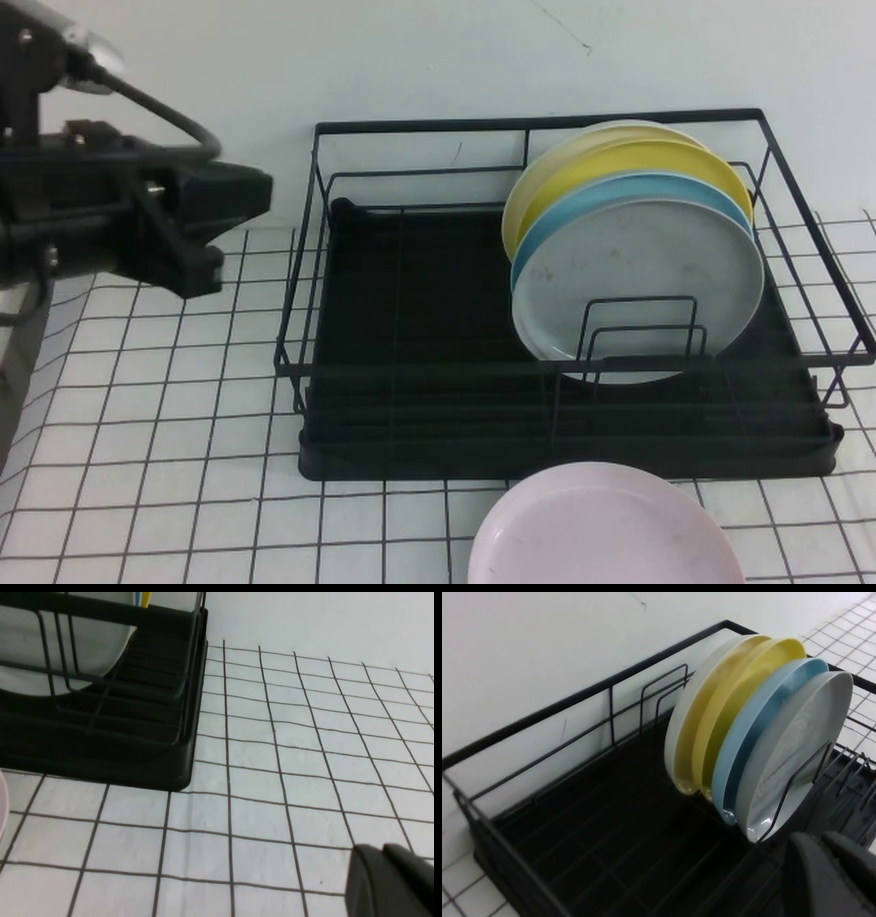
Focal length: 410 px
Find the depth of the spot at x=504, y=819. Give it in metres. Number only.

0.464

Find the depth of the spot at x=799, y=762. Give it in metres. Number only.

0.453

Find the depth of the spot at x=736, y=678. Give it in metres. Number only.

0.367

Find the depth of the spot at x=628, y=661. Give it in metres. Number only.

0.466

